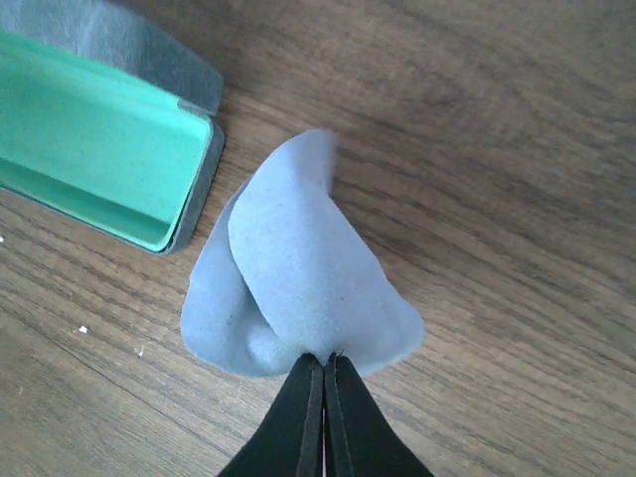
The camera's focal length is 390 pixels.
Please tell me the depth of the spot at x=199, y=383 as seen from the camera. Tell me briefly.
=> Around 190 mm.
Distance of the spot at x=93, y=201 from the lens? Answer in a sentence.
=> It's roughly 194 mm from the lens.
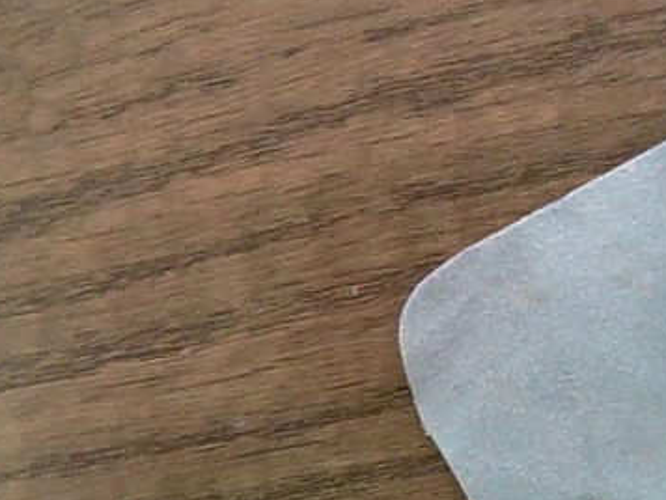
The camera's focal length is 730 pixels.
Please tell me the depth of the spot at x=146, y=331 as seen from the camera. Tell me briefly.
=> Around 96 mm.
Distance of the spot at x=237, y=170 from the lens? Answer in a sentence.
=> It's roughly 95 mm from the lens.
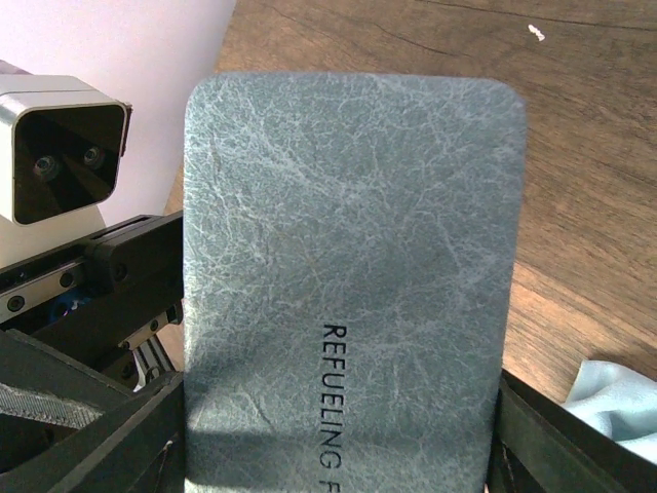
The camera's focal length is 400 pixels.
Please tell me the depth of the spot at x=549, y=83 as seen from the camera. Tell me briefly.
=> Around 238 mm.
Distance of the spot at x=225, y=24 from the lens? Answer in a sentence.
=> It's roughly 555 mm from the lens.
